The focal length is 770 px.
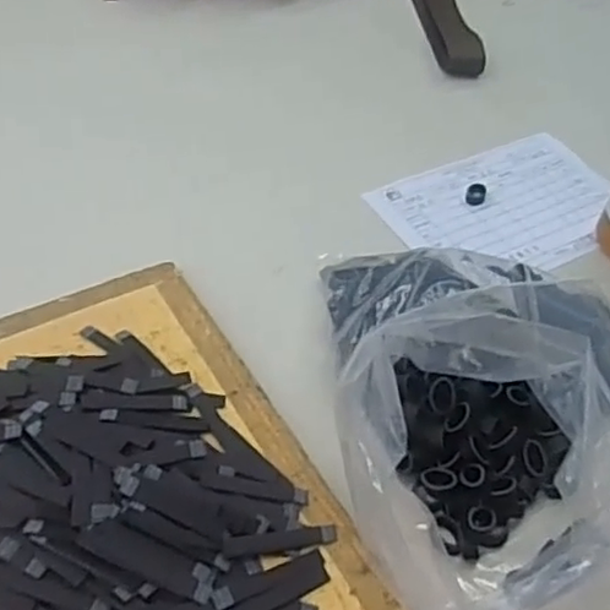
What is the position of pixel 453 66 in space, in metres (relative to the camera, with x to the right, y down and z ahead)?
(0.152, -0.244, 0.763)

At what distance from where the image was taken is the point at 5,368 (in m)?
0.481

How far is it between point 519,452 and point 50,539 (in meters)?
0.261

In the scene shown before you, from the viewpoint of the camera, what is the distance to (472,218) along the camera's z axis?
2.081 ft

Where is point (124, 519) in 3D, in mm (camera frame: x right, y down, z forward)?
(-92, 109, 410)

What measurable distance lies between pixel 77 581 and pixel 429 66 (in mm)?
612

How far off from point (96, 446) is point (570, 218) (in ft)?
1.370

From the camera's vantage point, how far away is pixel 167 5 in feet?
2.741

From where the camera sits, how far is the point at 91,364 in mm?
482

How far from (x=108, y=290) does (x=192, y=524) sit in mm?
198

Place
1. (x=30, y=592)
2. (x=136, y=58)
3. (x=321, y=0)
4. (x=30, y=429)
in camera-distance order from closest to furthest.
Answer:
(x=30, y=592)
(x=30, y=429)
(x=136, y=58)
(x=321, y=0)

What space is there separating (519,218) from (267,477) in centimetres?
32.3

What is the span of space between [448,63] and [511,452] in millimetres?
452

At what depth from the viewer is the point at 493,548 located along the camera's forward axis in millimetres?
439

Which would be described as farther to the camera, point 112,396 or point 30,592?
point 112,396

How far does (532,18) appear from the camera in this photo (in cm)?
85.1

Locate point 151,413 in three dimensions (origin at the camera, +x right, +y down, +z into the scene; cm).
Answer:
(-9.0, 6.2, 46.3)

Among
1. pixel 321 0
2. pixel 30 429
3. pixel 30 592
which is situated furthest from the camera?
pixel 321 0

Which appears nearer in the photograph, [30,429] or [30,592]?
[30,592]

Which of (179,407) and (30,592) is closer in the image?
(30,592)

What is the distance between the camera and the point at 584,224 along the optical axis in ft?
2.065

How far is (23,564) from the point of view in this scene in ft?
1.293

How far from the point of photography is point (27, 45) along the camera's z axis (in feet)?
2.529
